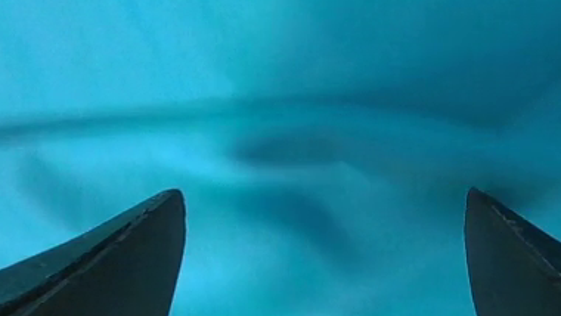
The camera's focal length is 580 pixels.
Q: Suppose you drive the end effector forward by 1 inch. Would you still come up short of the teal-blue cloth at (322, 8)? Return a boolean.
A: True
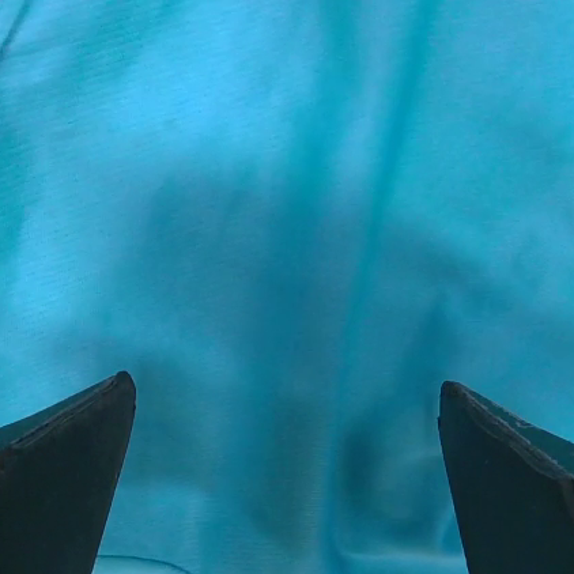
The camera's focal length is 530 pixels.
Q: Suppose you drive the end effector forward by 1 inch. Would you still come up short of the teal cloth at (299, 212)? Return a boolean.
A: True
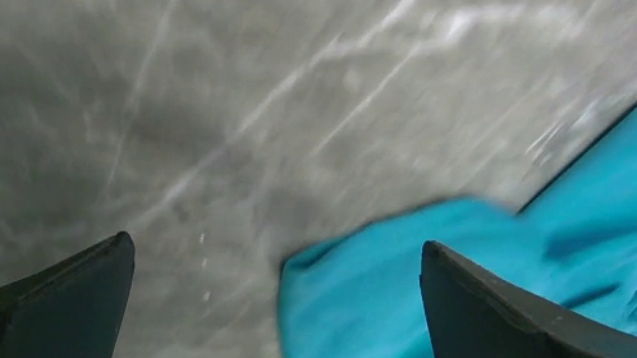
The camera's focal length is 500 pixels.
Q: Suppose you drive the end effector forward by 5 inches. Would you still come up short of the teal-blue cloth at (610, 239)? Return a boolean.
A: False
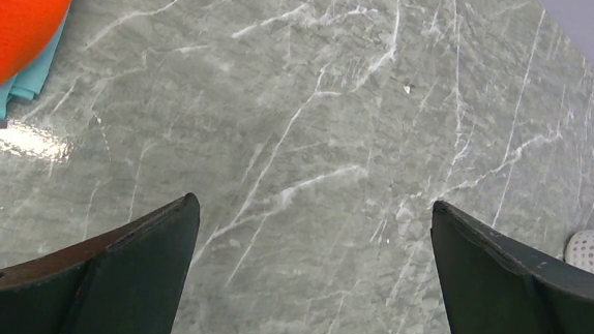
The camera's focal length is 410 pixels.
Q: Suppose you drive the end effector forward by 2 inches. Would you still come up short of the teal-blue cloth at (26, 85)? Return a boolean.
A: True
